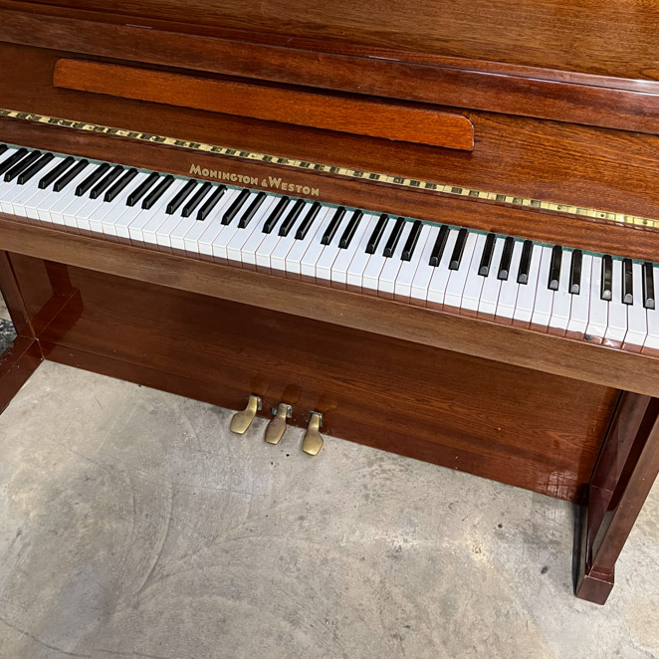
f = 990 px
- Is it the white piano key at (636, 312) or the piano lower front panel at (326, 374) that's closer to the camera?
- The white piano key
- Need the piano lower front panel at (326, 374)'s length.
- 3.7 ft
